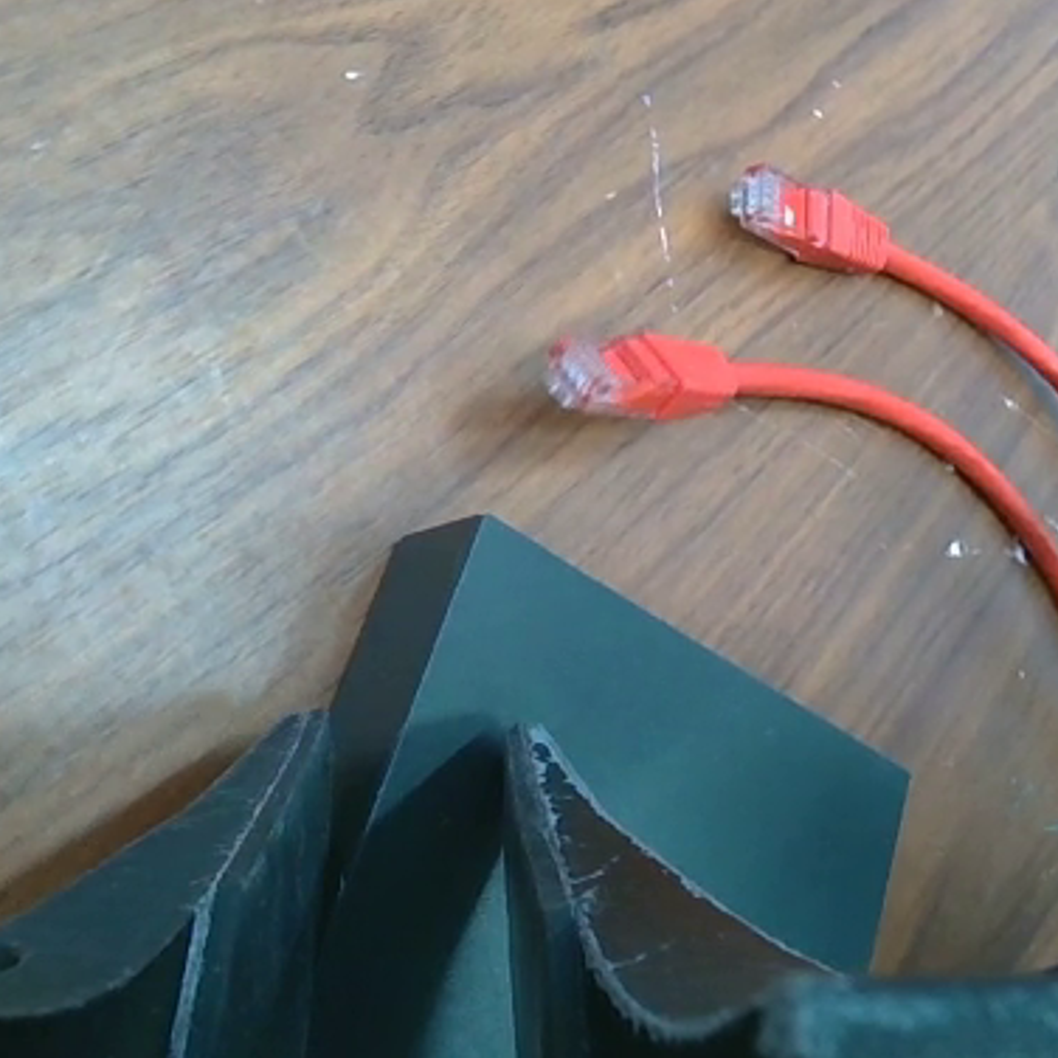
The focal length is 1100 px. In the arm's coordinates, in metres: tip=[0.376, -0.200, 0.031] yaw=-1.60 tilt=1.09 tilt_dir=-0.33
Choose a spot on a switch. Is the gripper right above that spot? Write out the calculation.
Switch: pixel (713, 766)
Spot straight below the gripper: (416, 744)
Offset right in the image ≈ 0.051 m
Offset up in the image ≈ -0.004 m
Image right, in the arm's axes = (cos(yaw), sin(yaw)) = (cos(-1.60), sin(-1.60)) = (-0.029, -1.000)
Image up, in the arm's axes = (-sin(yaw), cos(yaw)) = (1.000, -0.029)
Move = offset right * image right + offset up * image up = 0.051 * (-0.029, -1.000) + (-0.004) * (1.000, -0.029) = (-0.005, -0.051) m
New position = tip + move = (0.376, -0.200) + (-0.005, -0.051) = (0.371, -0.251) m
Length of the move = sqrt((-0.005)^2 + (-0.051)^2) = 0.051 m
Lined up (within 0.02 m)? 0.051 >= 0.02, so no
